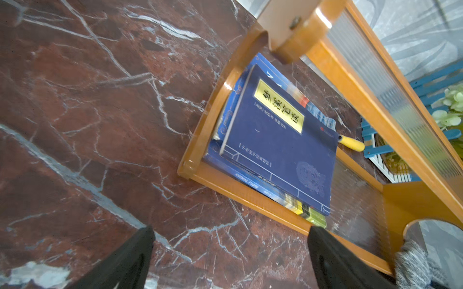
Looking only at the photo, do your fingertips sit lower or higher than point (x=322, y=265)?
Higher.

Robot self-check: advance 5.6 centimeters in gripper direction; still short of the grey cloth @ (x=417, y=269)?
Yes.

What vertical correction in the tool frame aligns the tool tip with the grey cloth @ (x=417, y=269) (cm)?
25.1 centimeters down.

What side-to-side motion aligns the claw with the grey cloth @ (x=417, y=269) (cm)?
35.6 centimeters right.

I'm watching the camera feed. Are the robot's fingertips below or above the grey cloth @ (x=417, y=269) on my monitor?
Above.

